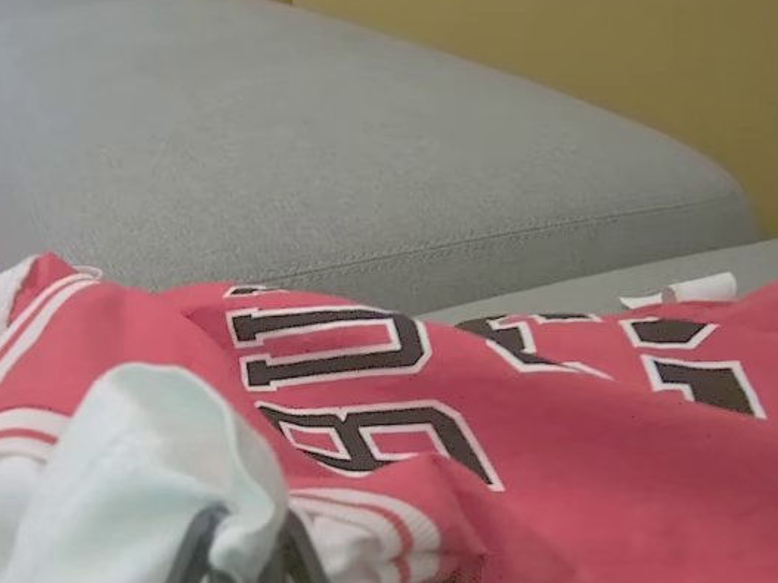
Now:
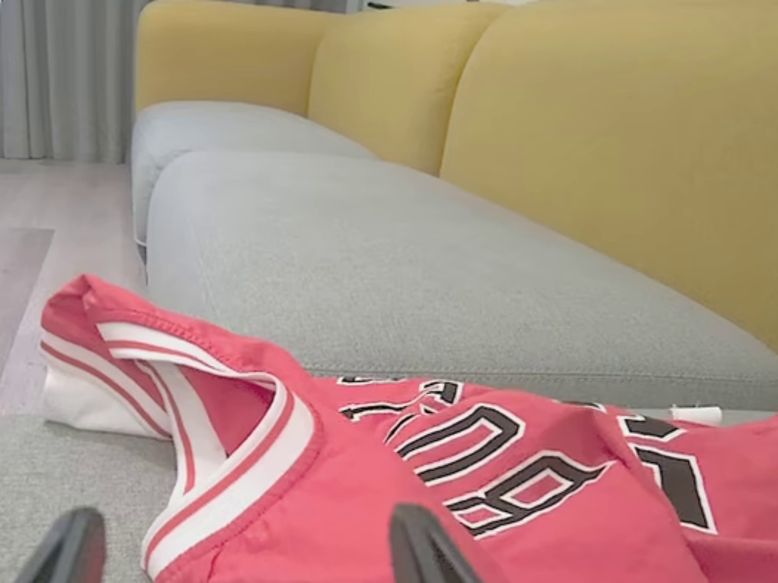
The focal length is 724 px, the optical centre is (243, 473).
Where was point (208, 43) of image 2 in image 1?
out of view
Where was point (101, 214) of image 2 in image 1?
out of view
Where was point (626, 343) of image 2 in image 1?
[556, 181]
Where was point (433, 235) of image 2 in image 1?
[302, 79]
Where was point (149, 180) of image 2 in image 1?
out of view
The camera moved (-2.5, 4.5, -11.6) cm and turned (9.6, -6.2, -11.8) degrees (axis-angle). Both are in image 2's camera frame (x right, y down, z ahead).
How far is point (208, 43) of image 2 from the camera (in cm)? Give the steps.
Same point in image 1: out of view, so can't triangulate
Depth by eye ≈ 243.4 cm
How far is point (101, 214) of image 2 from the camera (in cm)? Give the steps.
Same point in image 1: out of view, so can't triangulate
Depth by eye ≈ 236.9 cm
